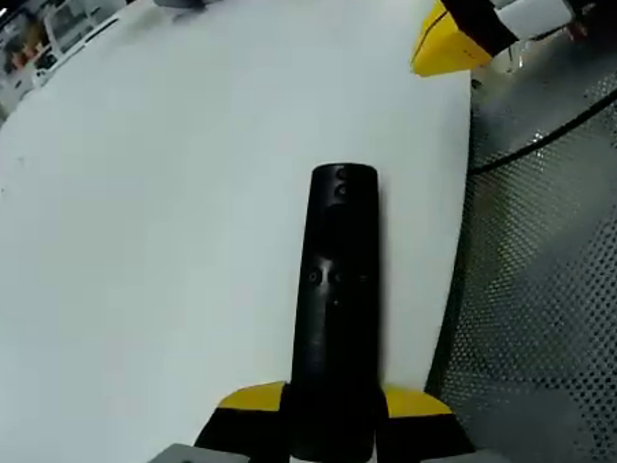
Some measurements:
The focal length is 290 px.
### Can you estimate how wide the long black remote at (x=332, y=393) actually is?
3.4 cm

### Please tell me the depth of the long black remote at (x=332, y=393) as seen from the camera.
10.1 cm

